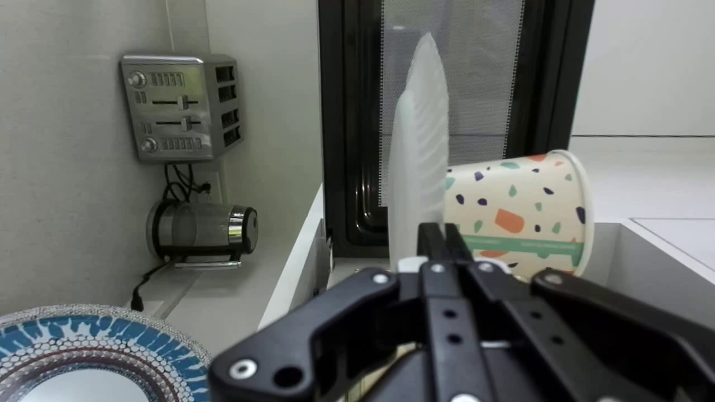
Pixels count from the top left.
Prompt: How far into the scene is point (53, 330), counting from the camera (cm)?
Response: Estimated at 65 centimeters.

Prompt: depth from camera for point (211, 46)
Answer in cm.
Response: About 117 centimeters from the camera.

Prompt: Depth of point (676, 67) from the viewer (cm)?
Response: 85 centimeters.

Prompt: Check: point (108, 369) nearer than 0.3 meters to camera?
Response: no

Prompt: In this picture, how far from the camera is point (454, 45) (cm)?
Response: Estimated at 42 centimeters.

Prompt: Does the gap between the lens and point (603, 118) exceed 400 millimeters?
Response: yes

